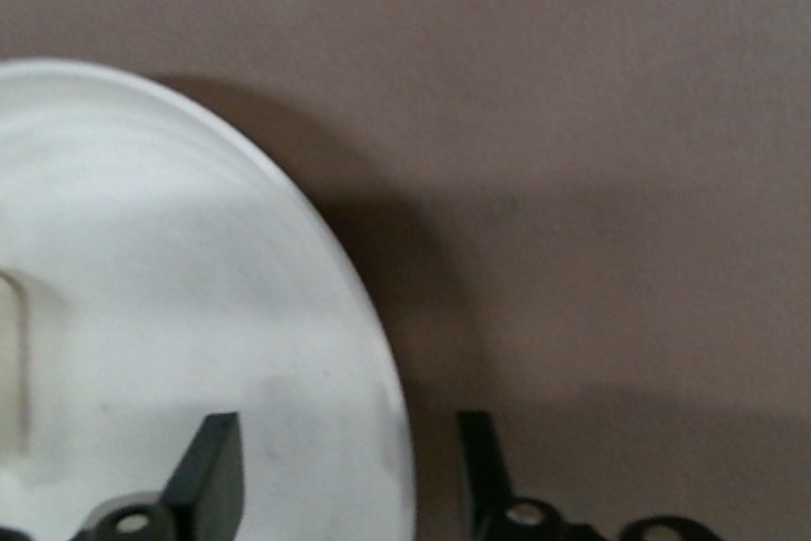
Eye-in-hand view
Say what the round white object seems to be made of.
It seems to be made of smooth white plastic or ceramic.
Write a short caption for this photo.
A robot gripper's dark fingers reach over the edge of a round white plate on a brownish surface.
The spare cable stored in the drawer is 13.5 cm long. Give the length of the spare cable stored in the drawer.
13.5 cm
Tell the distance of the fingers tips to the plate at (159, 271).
~2.7 inches
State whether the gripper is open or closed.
Open
